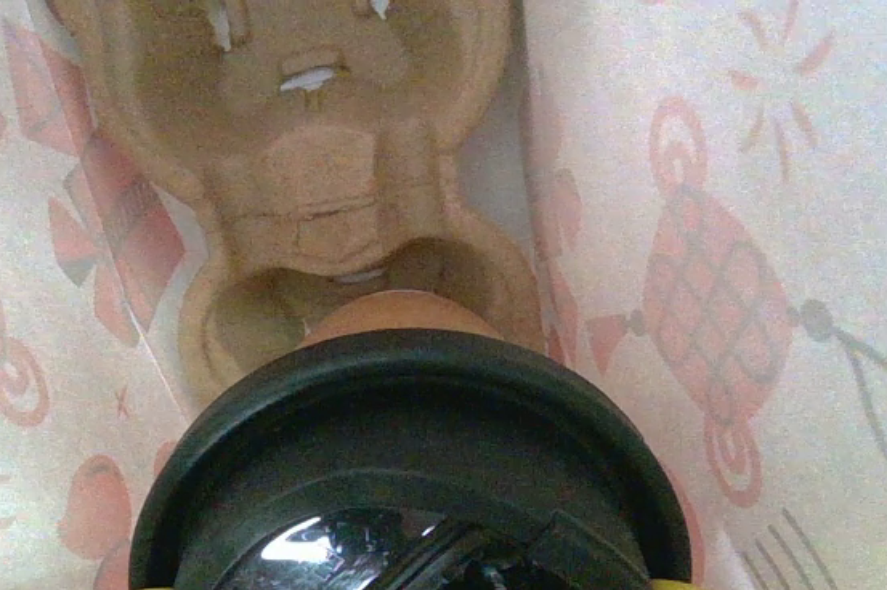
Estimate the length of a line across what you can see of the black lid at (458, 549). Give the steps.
Real span ≈ 8.3 cm
Edge pixels: (133, 547), (688, 551)
Span in pixels = √((688 − 133)² + (551 − 547)²) = 555 px
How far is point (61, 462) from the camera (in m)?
0.12
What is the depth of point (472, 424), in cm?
8.1
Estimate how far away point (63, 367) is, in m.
0.12
